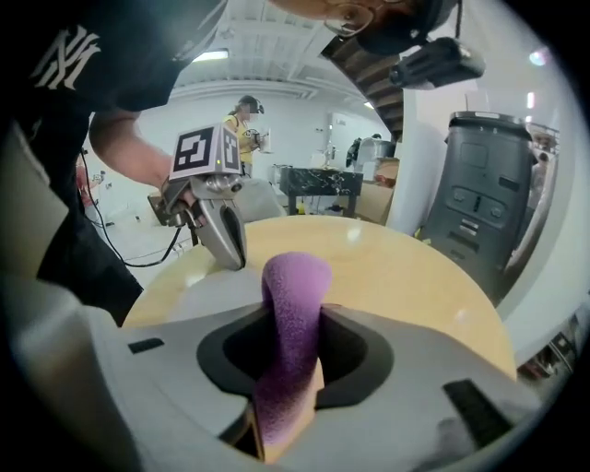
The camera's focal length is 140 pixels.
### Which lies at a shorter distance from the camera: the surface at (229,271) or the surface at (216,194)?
The surface at (216,194).

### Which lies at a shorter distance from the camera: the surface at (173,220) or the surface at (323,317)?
The surface at (323,317).

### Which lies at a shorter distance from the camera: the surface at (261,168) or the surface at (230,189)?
The surface at (230,189).

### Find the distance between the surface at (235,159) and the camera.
172 mm.

